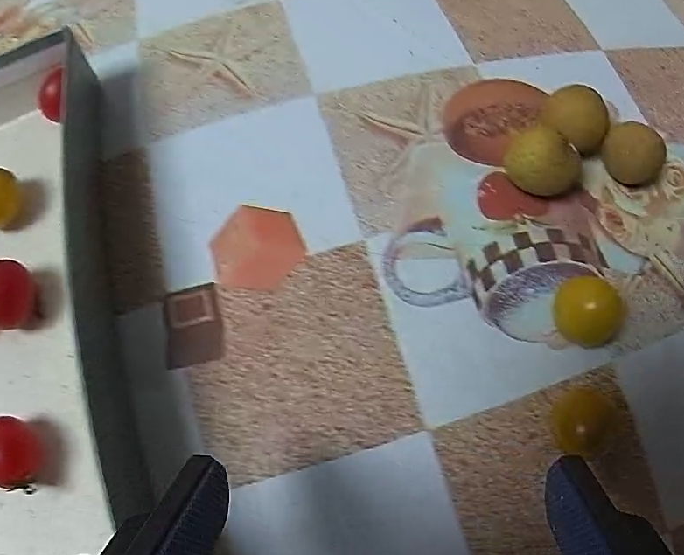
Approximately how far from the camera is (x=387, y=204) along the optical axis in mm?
181

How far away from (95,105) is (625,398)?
22.6 centimetres

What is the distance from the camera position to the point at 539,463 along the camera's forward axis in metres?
0.15

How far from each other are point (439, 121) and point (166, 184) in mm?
102

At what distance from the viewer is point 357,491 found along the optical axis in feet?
0.49

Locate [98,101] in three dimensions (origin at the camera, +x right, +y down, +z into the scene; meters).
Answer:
(-0.101, -0.074, 0.199)

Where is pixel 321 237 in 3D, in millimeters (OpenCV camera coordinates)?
(-7, -13, 177)

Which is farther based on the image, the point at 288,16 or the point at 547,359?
the point at 288,16

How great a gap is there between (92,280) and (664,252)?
0.647ft

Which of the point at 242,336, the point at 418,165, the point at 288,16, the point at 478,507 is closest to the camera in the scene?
the point at 478,507

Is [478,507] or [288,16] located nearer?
[478,507]

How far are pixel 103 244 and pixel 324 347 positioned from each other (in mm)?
86

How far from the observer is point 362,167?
0.19m

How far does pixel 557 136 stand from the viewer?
0.16 m

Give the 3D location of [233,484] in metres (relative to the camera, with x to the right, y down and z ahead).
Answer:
(-0.033, 0.061, 0.150)

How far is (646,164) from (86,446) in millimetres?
212

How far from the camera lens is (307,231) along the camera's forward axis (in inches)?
7.01

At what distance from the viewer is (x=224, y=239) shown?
0.18 m

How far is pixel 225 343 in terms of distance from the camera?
0.17m

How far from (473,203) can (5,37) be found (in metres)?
0.25

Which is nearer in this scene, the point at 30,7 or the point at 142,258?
the point at 142,258

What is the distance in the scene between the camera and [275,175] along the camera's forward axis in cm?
18.6

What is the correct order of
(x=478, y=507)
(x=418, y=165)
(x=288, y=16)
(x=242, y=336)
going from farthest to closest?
(x=288, y=16) → (x=418, y=165) → (x=242, y=336) → (x=478, y=507)
